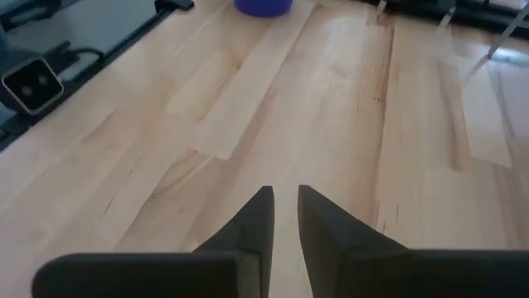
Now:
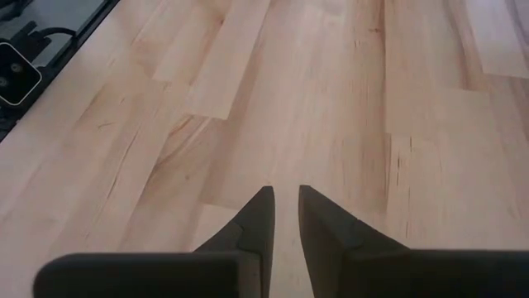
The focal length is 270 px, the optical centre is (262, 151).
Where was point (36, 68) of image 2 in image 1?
[60, 81]
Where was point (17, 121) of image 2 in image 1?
[30, 127]
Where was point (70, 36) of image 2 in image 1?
[98, 56]
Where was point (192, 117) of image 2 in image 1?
[195, 153]
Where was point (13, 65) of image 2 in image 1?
[41, 77]
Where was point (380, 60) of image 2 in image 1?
[378, 127]
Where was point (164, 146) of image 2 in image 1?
[164, 177]
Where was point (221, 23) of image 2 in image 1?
[237, 69]
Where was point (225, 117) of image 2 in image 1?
[226, 158]
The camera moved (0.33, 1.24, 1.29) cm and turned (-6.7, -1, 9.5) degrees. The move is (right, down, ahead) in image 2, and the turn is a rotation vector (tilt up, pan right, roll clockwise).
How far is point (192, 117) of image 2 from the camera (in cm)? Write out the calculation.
Same point in image 1: (195, 153)
Lens distortion: small
Corrected for the turn = (195, 153) rotated by (6.7, 1, -9.5) degrees = (198, 132)
Shift in y = 132 - 117 = 15 px
Pixels from centre = 132 - 151 = -19 px
Depth = (focal length × move down - pixels from centre × move ahead) / shift = (270 × 1.24 - (-19) × 1.29) / 15 = (334.8 - (-24.51)) / 15 = 359.31 / 15 = 24.0 cm
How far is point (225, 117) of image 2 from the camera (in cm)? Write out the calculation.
Same point in image 1: (226, 158)
Lens distortion: small
Corrected for the turn = (226, 158) rotated by (6.7, 1, -9.5) degrees = (230, 132)
Shift in y = 132 - 117 = 15 px
Pixels from centre = 132 - 151 = -19 px
Depth = (focal length × move down - pixels from centre × move ahead) / shift = (270 × 1.24 - (-19) × 1.29) / 15 = (334.8 - (-24.51)) / 15 = 359.31 / 15 = 24.0 cm
